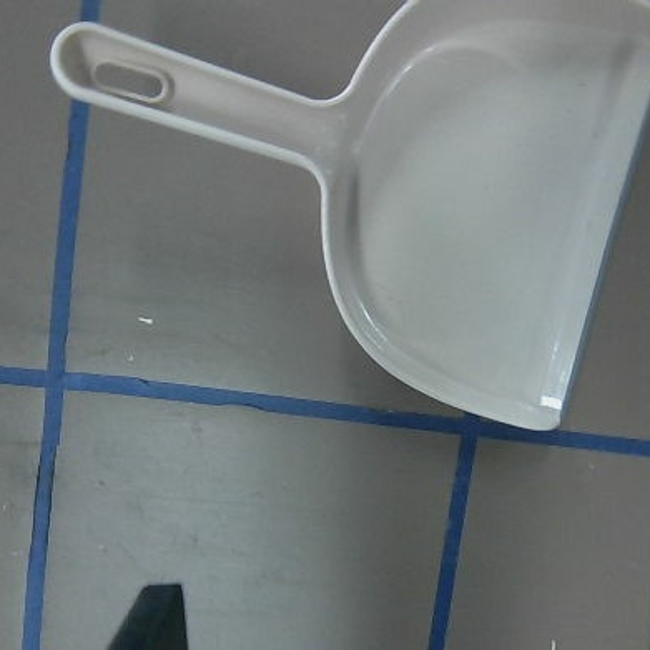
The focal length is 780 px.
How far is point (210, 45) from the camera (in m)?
0.420
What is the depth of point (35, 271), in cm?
43.1
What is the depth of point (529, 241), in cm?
43.6
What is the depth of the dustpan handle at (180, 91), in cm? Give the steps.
Real span ≈ 13.7 cm
Edges: (52, 49), (336, 144)
Apparent span = √((336 − 52)² + (144 − 49)²) = 299 px
Depth = focal length × real span ÷ apparent span = 780 × 13.7 ÷ 299 = 35.7 cm
